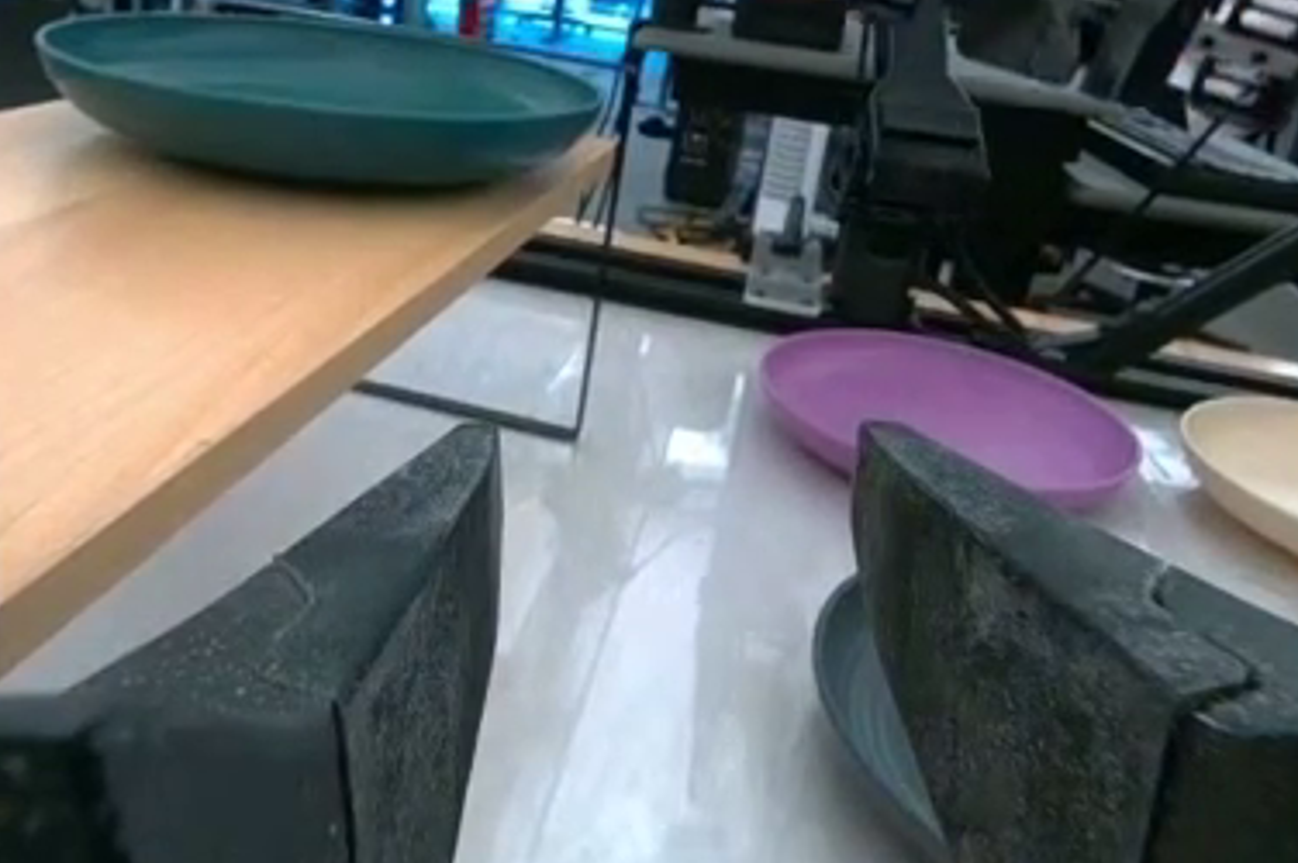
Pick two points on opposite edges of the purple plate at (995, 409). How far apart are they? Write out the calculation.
Actual size: about 19.0 cm
Edge pixels: (763, 384), (1141, 448)
Apparent size = sqrt((1141 - 763)^2 + (448 - 384)^2) = 383 px
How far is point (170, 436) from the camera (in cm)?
20.1
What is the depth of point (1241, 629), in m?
0.064
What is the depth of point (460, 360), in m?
0.626
